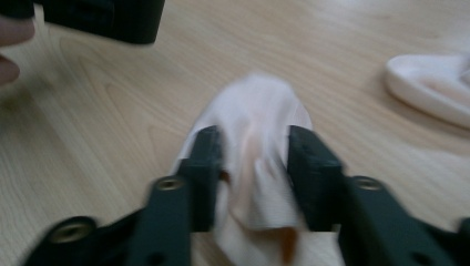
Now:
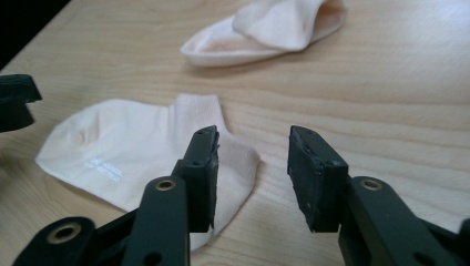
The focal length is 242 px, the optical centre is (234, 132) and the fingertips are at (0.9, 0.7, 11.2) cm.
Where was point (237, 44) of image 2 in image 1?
[462, 99]
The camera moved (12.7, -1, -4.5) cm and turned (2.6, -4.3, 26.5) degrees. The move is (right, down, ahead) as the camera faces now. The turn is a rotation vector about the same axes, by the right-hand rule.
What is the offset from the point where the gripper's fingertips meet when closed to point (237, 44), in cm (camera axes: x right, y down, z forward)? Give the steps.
Match in image 1: (462, 99)
Lens distortion: small
Corrected for the turn = (462, 99) rotated by (-2.6, 4.3, -26.5) degrees = (455, 0)
Shift in x = 455 − 237 = 218 px
Pixels from centre = 455 − 234 = 221 px
Depth = (focal length × move right − pixels from centre × move ahead) ÷ shift = (242 × 12.7 − 221 × (-4.5)) ÷ 218 = (3073.4 − (-994.5)) ÷ 218 = 4067.9 ÷ 218 = 18.7 cm
Right of the camera = (x − centre x) × depth ÷ focal length = (237 − 234) × 18.7 ÷ 242 = 0.2 cm
Down from the camera = (y − centre y) × depth ÷ focal length = (44 − 132) × 18.7 ÷ 242 = -6.8 cm
From the fingertips = (right, down, depth) − fingertips = (0.2, -6.8, 18.7) − (0.9, 0.7, 11.2) = (-0.7, -7.5, 7.5) cm
Between the fingers? no
